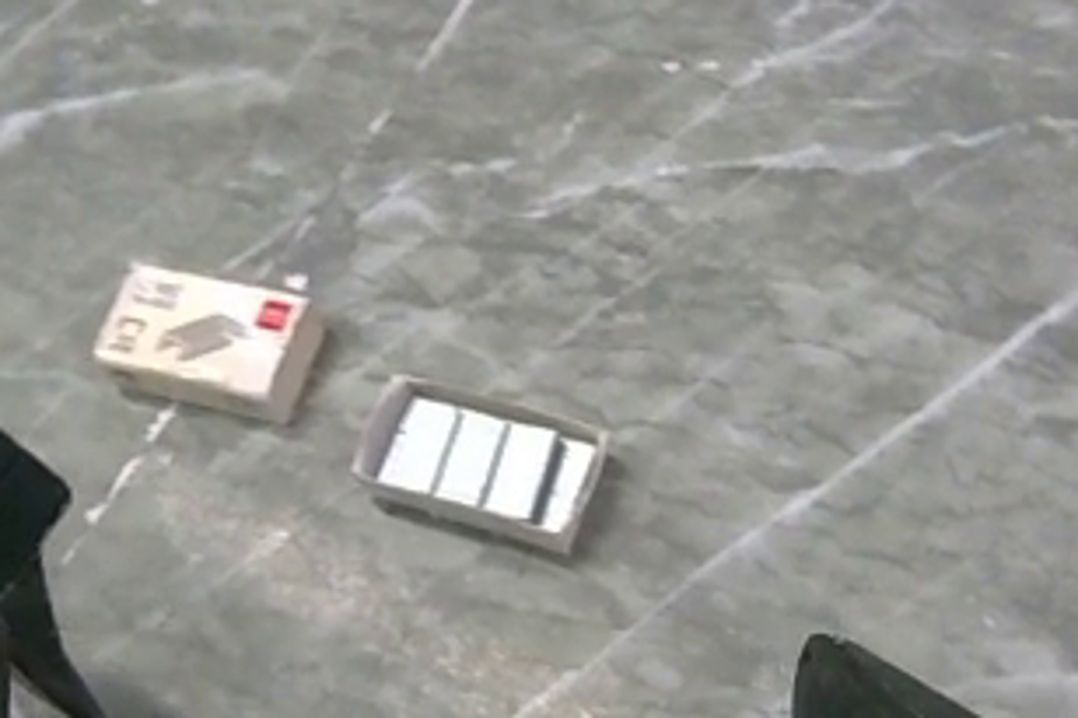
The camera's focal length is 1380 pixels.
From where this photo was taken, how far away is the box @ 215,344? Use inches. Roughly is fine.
14 in
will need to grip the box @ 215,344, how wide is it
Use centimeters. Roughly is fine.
3 cm
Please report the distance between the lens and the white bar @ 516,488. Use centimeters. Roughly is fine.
34 cm
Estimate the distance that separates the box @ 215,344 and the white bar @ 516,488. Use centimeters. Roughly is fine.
9 cm
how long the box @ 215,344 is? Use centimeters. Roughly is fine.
6 cm
